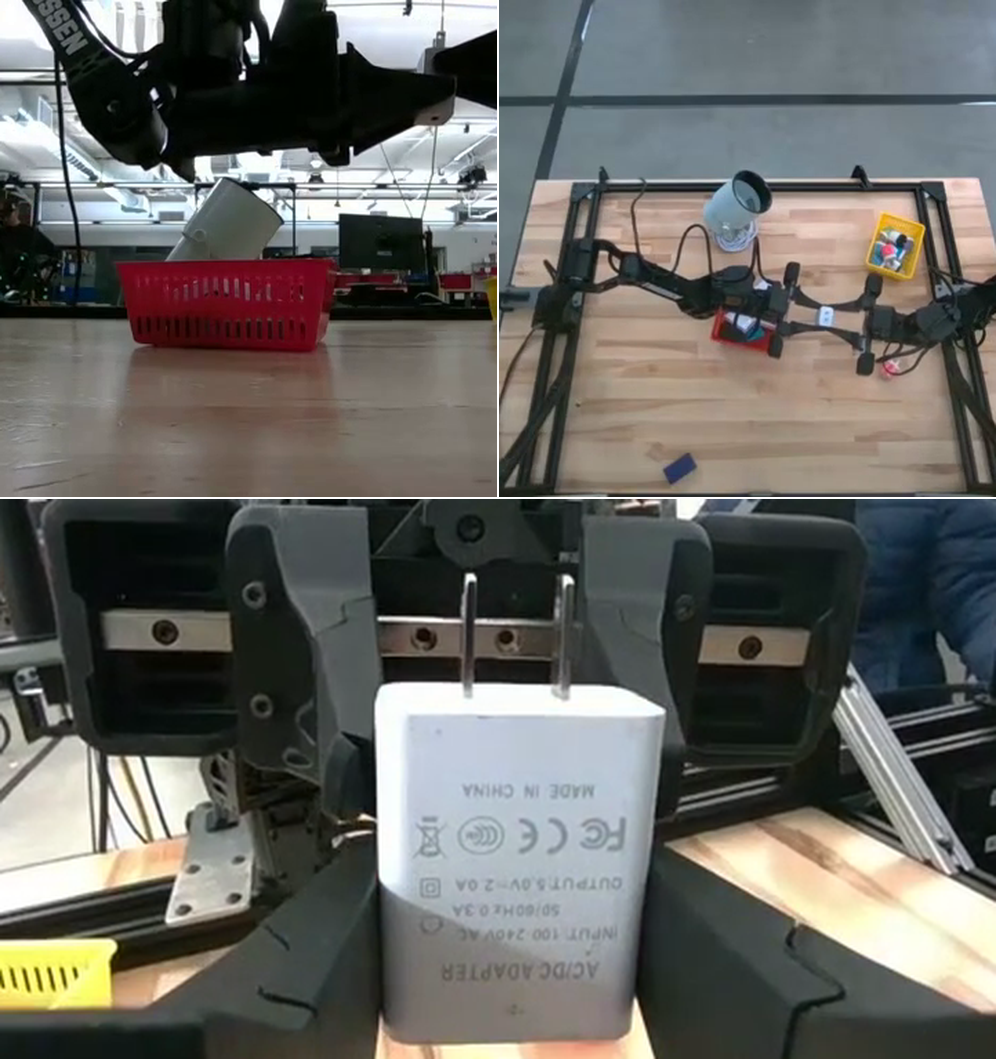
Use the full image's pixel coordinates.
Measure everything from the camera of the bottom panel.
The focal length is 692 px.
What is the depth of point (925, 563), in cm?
106.4
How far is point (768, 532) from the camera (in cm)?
15.8
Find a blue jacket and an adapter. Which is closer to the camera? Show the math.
Blue jacket: pixel (937, 526), depth ≈ 104.2 cm
Adapter: pixel (505, 856), depth ≈ 8.9 cm
Compare the depths: 8.9 < 104.2
Answer: adapter
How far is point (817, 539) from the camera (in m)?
0.16
